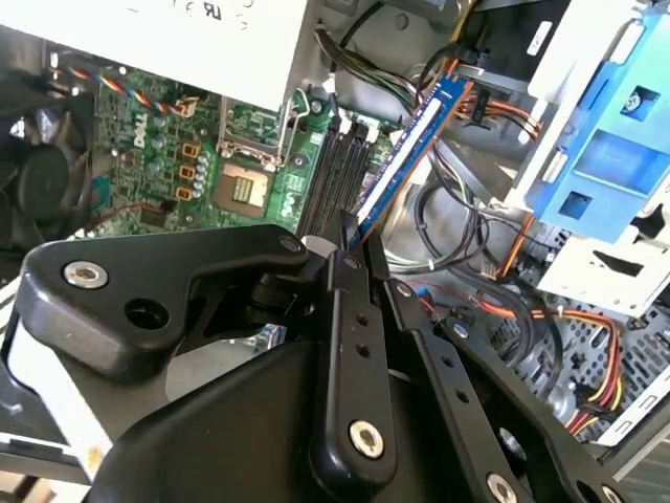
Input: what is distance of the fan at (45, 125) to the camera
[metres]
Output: 0.222
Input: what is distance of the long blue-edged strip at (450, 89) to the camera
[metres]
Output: 0.135
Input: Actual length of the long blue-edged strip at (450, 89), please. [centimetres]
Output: 5.9
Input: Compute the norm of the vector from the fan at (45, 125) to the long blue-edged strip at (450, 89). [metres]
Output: 0.214
